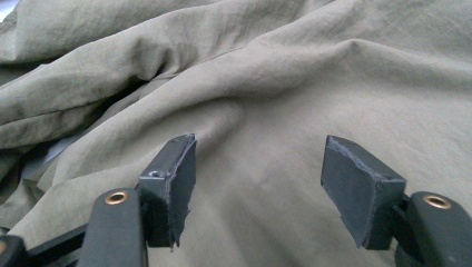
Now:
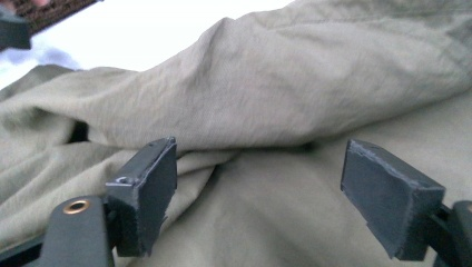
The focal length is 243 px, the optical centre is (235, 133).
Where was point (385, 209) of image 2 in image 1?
on the gripper
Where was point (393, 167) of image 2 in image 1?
on the gripper
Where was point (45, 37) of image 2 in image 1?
out of view
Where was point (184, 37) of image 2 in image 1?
out of view
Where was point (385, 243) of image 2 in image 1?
on the gripper
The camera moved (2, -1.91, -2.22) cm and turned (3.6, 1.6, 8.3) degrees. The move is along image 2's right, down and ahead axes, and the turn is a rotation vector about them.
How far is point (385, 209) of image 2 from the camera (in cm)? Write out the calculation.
Match in image 1: it moves with the camera, so can't triangulate
Depth ~ 7.4 cm
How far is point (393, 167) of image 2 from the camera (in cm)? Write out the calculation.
Match in image 1: it moves with the camera, so can't triangulate
Depth ~ 7.3 cm
